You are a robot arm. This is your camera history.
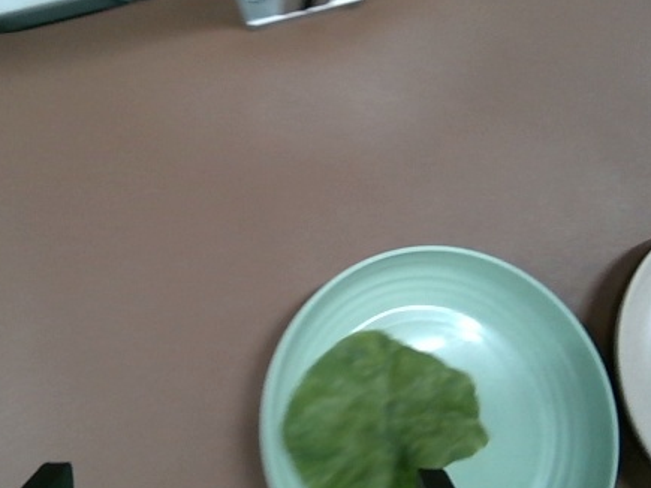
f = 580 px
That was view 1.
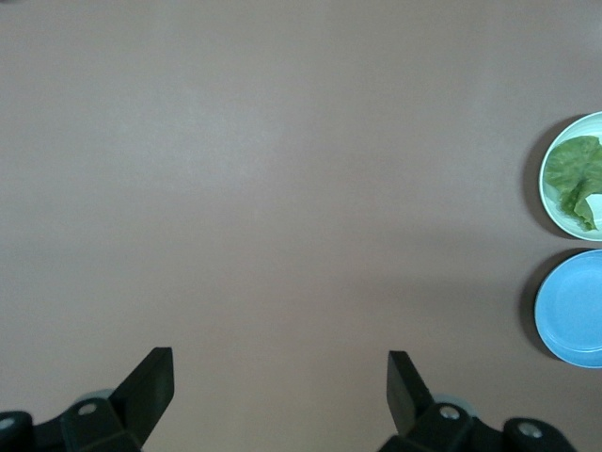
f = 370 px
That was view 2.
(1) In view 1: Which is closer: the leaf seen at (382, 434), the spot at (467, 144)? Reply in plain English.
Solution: The leaf seen at (382, 434), I think.
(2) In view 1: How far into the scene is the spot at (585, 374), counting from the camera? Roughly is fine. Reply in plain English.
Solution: The spot at (585, 374) sits about 34 cm away.
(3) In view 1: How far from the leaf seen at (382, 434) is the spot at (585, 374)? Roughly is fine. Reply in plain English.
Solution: Just about 12 cm.
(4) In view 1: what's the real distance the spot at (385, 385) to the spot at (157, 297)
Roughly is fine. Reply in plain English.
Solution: Looks like 14 cm.
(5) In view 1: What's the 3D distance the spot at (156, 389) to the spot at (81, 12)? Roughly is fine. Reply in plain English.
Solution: Just about 25 cm.
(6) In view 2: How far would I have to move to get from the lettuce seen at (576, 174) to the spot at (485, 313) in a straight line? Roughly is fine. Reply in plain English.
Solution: 26 cm
